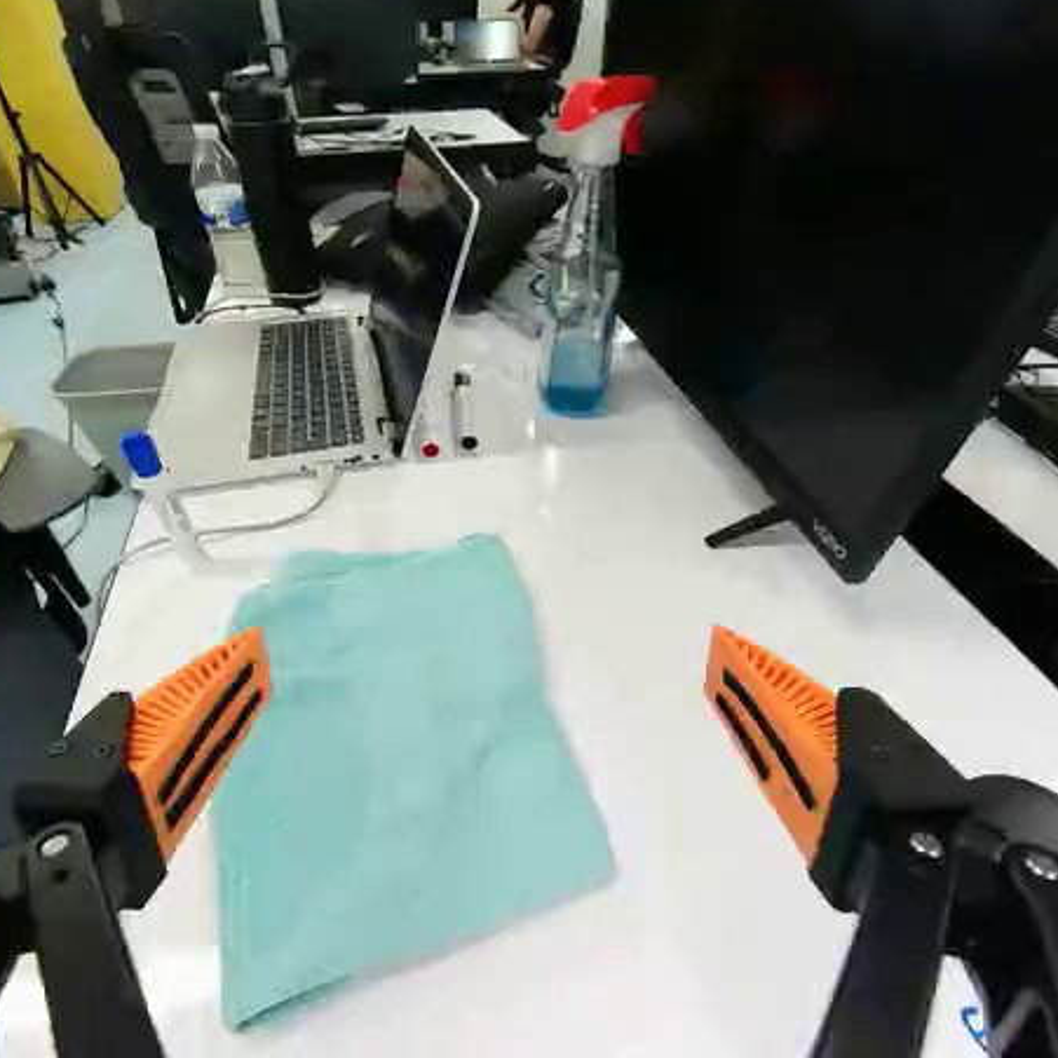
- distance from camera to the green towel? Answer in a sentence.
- From the viewpoint of this photo, the green towel is 29.1 centimetres away.
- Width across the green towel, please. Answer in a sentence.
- For the green towel, the width is 18.7 centimetres.
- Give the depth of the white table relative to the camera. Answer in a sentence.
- The depth of the white table is 43.8 centimetres.
